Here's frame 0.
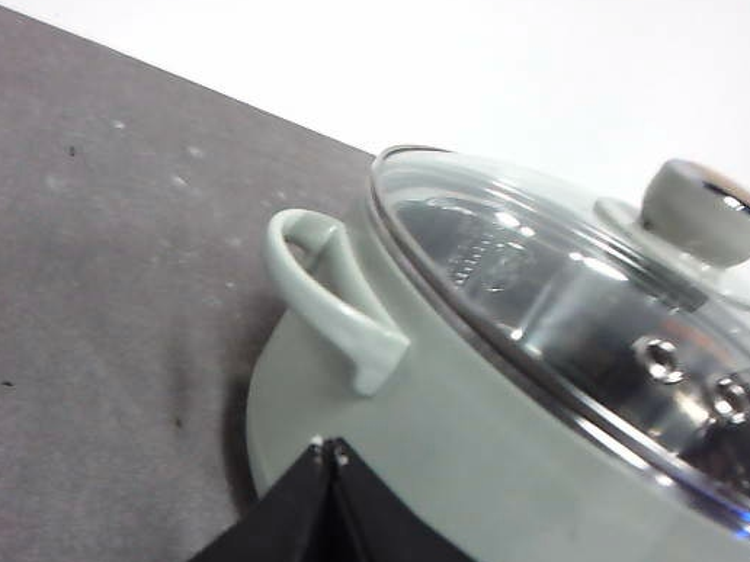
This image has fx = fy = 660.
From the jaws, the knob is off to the right as seen in the photo.
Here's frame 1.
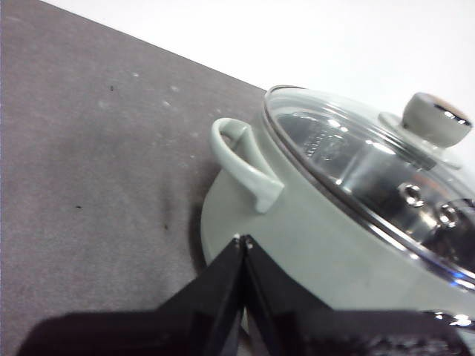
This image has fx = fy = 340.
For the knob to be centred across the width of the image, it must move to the left.
